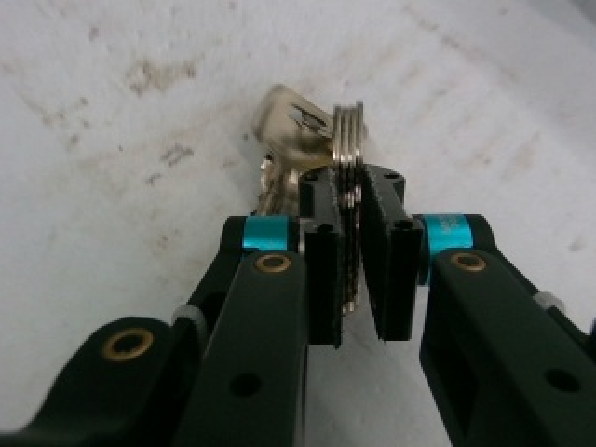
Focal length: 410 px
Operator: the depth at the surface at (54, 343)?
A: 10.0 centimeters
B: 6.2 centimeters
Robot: A
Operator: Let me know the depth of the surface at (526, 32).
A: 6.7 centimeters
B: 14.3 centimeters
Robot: B
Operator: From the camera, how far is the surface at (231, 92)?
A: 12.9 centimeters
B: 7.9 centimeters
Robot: A
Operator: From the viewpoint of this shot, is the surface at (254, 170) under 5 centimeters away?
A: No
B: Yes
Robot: A
